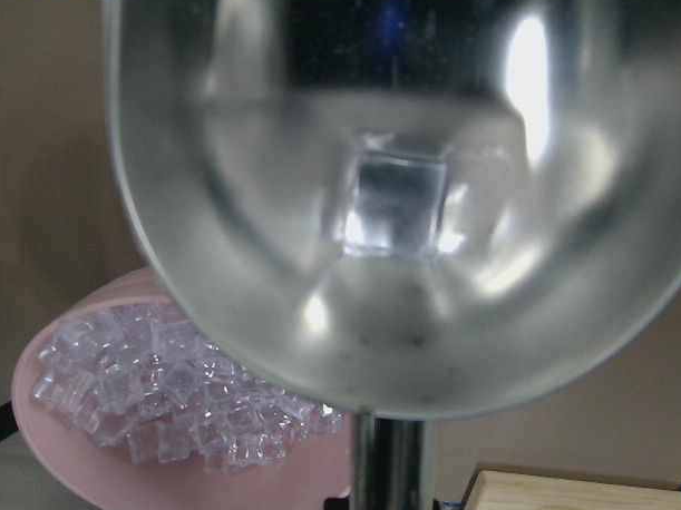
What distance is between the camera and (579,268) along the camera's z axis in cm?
10.3

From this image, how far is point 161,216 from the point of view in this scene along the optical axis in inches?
4.10

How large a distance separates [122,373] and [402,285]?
0.238 metres

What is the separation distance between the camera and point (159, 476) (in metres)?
0.367

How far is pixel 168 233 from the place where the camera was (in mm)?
105

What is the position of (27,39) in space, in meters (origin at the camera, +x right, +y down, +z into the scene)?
(-0.165, -0.114, 0.269)

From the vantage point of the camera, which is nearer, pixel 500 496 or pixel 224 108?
pixel 224 108

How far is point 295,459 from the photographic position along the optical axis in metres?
0.365

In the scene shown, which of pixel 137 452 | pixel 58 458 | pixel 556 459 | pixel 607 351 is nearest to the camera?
pixel 607 351

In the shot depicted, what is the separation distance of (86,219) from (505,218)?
29.4cm

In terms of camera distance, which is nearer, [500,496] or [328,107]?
[328,107]

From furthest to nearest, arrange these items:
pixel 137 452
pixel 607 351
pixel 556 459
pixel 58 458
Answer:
pixel 556 459, pixel 137 452, pixel 58 458, pixel 607 351

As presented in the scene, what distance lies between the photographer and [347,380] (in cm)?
10.1

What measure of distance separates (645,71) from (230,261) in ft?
0.308

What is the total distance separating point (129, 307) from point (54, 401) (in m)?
0.072

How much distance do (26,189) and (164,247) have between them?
0.268 meters

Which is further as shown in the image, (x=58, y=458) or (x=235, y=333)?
(x=58, y=458)

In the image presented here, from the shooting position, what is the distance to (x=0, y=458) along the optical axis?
1.499 ft

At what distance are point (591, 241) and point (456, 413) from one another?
43 millimetres

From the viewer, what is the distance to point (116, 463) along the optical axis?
1.112 ft

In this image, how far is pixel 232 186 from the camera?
11.1 centimetres

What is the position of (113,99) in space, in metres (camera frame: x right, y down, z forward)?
(-0.043, -0.030, 0.098)

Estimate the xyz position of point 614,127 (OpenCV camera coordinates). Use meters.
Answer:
(0.057, -0.026, 0.107)
